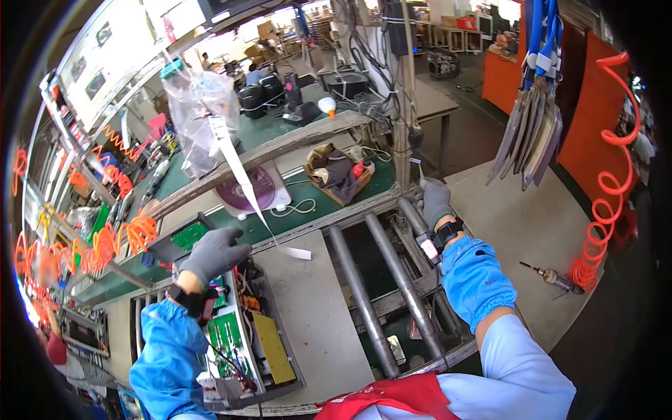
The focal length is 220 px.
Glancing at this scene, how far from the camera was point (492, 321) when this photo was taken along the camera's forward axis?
0.225 metres

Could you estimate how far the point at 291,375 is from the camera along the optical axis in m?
0.473

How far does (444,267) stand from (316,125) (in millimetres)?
463

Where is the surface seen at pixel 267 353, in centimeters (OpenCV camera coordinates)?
(-18.5, 38.8, 44.5)

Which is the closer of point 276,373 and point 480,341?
point 480,341

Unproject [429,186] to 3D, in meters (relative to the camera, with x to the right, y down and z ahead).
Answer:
(0.202, -0.042, 0.442)

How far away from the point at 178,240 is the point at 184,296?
1.163ft

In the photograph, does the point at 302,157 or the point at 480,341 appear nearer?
the point at 480,341

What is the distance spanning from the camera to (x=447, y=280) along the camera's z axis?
1.042 ft

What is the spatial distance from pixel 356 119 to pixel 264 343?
670 mm

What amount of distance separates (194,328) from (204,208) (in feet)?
3.396

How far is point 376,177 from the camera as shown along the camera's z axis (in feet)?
3.039

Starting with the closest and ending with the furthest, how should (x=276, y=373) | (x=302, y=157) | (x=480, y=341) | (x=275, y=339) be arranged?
(x=480, y=341)
(x=276, y=373)
(x=275, y=339)
(x=302, y=157)

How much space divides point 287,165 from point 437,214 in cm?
97.7

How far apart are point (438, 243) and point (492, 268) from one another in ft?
0.426

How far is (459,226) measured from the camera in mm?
378

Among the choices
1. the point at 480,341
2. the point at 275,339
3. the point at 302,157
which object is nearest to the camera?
the point at 480,341

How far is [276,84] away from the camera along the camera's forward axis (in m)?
0.610

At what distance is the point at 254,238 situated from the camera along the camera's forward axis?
2.816 ft

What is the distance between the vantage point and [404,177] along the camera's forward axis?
778 mm

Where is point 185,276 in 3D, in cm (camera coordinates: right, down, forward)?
(-21.4, 10.0, 23.4)

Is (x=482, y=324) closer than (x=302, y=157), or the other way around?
(x=482, y=324)

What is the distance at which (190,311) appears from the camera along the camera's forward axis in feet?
0.730
